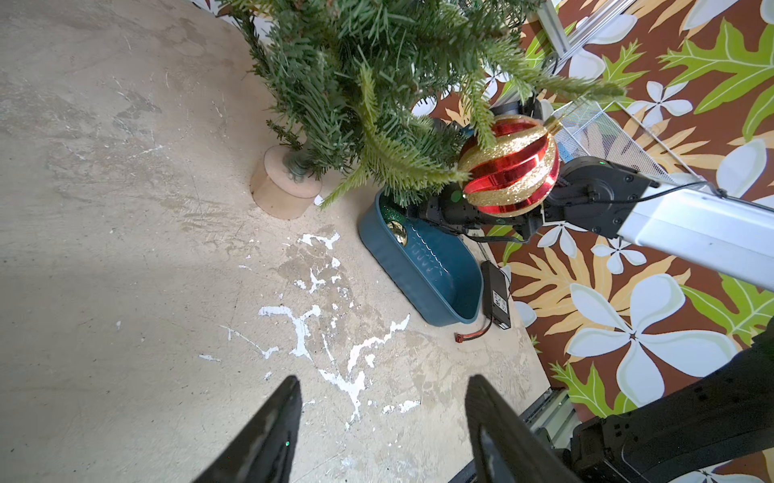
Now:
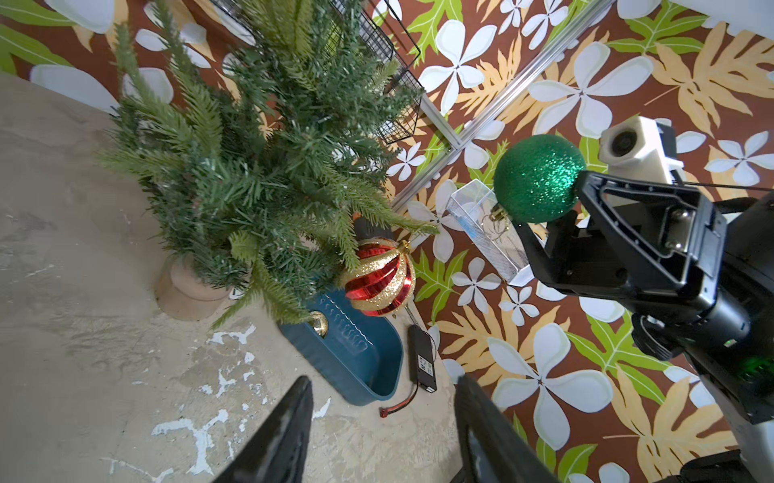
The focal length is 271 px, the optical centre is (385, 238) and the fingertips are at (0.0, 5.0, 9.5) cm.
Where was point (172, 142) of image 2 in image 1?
out of view
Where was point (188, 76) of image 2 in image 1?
out of view
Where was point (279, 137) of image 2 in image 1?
out of view
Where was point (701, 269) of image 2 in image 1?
out of view
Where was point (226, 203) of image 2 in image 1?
[349, 34]
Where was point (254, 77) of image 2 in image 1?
out of view
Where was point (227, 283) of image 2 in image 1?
[335, 160]
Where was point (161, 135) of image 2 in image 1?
out of view
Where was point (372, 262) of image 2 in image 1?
[512, 141]
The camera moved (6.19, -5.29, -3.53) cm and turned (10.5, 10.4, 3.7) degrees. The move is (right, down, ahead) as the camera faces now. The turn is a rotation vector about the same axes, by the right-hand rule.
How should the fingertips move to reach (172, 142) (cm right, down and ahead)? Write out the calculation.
Match in image 1: out of view, so can't triangulate
Depth by eye ~ 21.1 cm
Right of the camera ~ -16.7 cm
Down from the camera ~ -7.1 cm
Offset = (right, down, depth) - fingertips = (-16.7, -7.1, 21.1) - (0.0, 5.0, 9.5) = (-16.7, -12.1, 11.6) cm
Between the fingers? no
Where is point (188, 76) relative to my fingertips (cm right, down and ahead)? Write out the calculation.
Match in image 1: out of view, so can't triangulate
Depth by eye ~ 21.5 cm
Right of the camera ~ -15.7 cm
Down from the camera ~ -12.2 cm
Offset = (right, down, depth) - fingertips = (-15.7, -12.2, 21.5) - (0.0, 5.0, 9.5) = (-15.7, -17.2, 12.0) cm
Between the fingers? no
